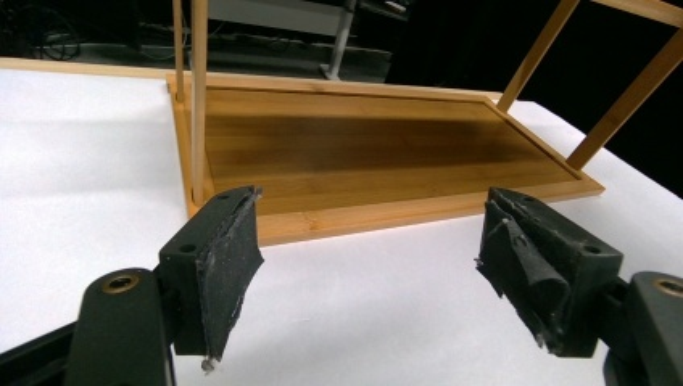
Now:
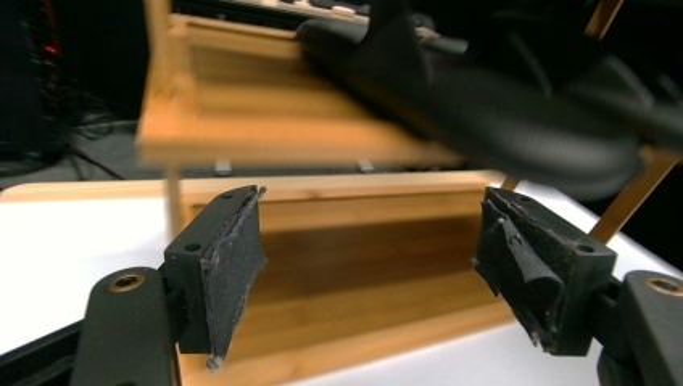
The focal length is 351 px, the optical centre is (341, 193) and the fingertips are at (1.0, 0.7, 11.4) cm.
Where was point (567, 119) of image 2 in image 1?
out of view
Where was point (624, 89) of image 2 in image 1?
out of view
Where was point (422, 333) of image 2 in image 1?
[432, 208]
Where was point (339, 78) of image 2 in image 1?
out of view
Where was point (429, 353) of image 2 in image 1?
[438, 224]
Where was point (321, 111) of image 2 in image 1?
out of view
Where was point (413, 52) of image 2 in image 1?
out of view
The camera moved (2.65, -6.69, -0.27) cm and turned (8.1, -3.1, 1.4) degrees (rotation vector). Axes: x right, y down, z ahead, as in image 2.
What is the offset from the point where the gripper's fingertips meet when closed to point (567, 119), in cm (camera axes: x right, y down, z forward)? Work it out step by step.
Match in image 1: out of view, so can't triangulate
Depth by eye ≈ 15.9 cm
Right of the camera ≈ 10.4 cm
Down from the camera ≈ -3.4 cm
From the fingertips = (right, down, depth) - fingertips = (10.4, -3.4, 15.9) - (1.0, 0.7, 11.4) = (9.4, -4.1, 4.5) cm
Would closing now pinch that exact spot? no
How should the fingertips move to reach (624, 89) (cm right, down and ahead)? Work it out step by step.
Match in image 1: out of view, so can't triangulate
Depth by eye ≈ 24.7 cm
Right of the camera ≈ 20.1 cm
Down from the camera ≈ -7.4 cm
From the fingertips = (right, down, depth) - fingertips = (20.1, -7.4, 24.7) - (1.0, 0.7, 11.4) = (19.1, -8.1, 13.3) cm
Would closing now pinch that exact spot? no
